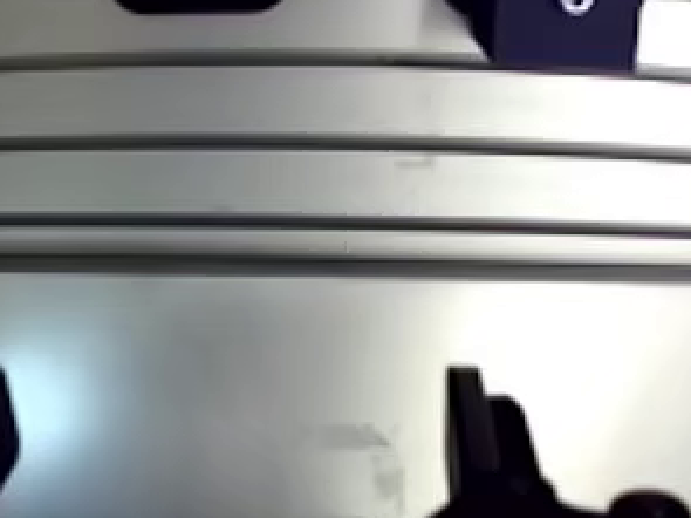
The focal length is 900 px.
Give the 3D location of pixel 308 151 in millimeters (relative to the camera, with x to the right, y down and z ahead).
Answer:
(-22, -63, 524)

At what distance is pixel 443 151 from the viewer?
0.52 metres

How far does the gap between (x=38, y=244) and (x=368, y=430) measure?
24.6 cm

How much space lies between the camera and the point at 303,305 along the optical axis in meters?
0.55

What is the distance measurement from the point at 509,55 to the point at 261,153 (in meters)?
0.17

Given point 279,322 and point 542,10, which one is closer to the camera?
point 542,10

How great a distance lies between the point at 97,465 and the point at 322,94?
30.0cm

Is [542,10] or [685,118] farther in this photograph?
[685,118]

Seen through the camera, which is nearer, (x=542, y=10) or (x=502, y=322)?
(x=542, y=10)

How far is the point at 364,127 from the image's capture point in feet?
1.69

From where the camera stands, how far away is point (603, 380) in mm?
569

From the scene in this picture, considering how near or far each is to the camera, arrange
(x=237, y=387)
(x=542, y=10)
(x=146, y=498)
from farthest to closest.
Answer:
1. (x=146, y=498)
2. (x=237, y=387)
3. (x=542, y=10)

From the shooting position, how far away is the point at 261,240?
0.55 metres

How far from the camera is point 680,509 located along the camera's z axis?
114 mm

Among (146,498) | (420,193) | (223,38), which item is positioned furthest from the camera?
(146,498)

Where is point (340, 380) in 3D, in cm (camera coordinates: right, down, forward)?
(-0.3, 7.8, 57.1)

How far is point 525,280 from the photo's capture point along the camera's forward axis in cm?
54.3

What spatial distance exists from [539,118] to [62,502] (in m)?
0.42

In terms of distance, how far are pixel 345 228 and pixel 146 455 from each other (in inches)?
8.33

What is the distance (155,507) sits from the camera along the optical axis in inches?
24.14

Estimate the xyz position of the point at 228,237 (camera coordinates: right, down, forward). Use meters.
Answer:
(-0.071, -0.013, 0.546)

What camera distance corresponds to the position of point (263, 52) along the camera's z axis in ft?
1.66

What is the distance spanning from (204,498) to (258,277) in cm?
17.6
